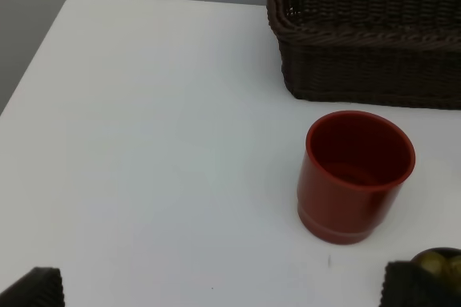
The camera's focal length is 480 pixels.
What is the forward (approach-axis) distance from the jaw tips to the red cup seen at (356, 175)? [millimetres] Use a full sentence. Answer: To be level with the red cup seen at (356, 175), the gripper must still advance 292 millimetres.
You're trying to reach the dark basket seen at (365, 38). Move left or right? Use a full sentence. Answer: To center on the dark basket seen at (365, 38), the arm must translate right.
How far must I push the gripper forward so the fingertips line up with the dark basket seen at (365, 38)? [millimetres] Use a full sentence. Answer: The along-axis distance from the fingertips to the dark basket seen at (365, 38) works out to 338 millimetres.
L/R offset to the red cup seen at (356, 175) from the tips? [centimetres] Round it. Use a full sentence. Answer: The arm's lateral step to align the jaws with the red cup seen at (356, 175) is 13 centimetres right.
